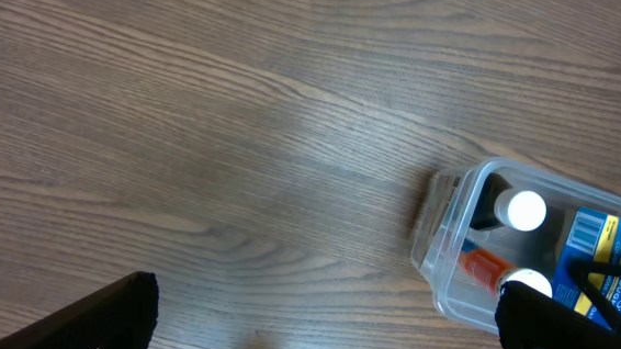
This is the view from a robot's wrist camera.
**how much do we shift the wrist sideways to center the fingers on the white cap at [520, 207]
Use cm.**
right: 14.1

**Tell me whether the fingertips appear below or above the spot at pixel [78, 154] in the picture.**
below

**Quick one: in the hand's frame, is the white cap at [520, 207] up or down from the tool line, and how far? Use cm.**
down: 6.8

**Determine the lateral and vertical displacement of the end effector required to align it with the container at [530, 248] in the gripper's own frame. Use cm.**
right: 22.0; down: 17.5

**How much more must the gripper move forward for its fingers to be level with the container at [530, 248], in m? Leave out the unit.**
0.235

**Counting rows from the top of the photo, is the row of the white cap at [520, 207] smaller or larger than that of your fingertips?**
smaller

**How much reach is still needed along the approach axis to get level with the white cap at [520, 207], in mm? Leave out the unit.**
148

